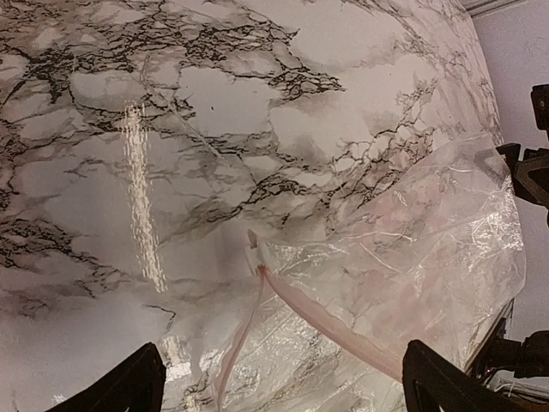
Am I right that the surface at (366, 79) is closer to the camera than the surface at (295, 188), or not? Reply YES or NO.
NO
Camera-wise, the surface at (202, 209) or the surface at (350, 118), which is closer?
the surface at (202, 209)
How far back from the lens is the surface at (377, 387)? Use millimeters.
224 millimeters
the depth at the surface at (141, 309)? Use millimeters.
125 millimeters
